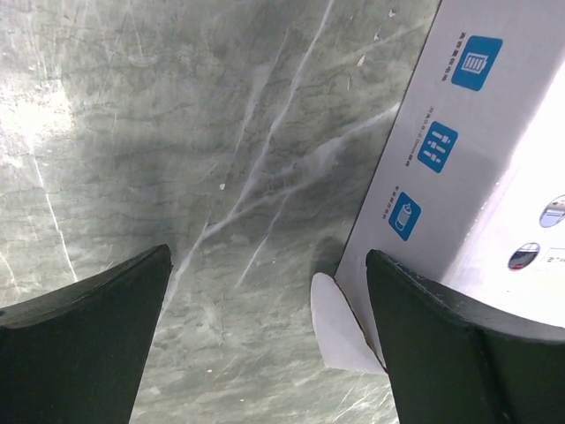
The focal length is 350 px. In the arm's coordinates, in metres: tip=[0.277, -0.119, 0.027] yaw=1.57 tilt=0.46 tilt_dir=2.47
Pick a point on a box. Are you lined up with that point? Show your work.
Box: at (463, 205)
Where the gripper would land: (257, 232)
Gap right in the image ≈ 0.058 m
Gap up in the image ≈ 0.035 m
Image right, in the arm's axes = (cos(yaw), sin(yaw)) = (cos(1.57), sin(1.57)) = (0.001, 1.000)
Image up, in the arm's axes = (-sin(yaw), cos(yaw)) = (-1.000, 0.001)
Move = gap right * image right + gap up * image up = 0.058 * (0.001, 1.000) + 0.035 * (-1.000, 0.001) = (-0.035, 0.058) m
New position = tip + move = (0.277, -0.119) + (-0.035, 0.058) = (0.242, -0.061) m
Length of the move = sqrt((-0.035)^2 + 0.058^2) = 0.068 m
Lined up (within 0.02 m)? 0.068 >= 0.02, so no
